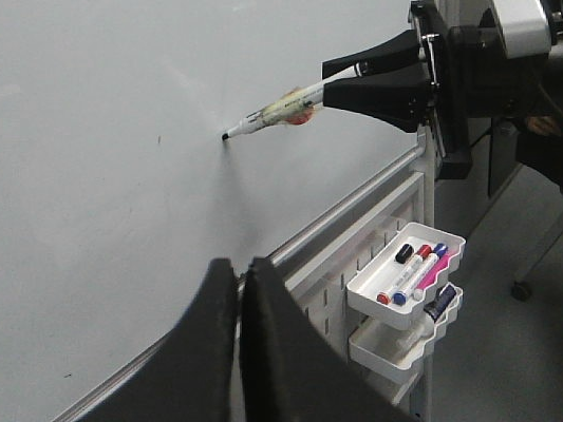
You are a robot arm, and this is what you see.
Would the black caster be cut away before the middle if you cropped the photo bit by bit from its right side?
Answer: yes
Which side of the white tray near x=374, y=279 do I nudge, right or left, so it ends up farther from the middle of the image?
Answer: left
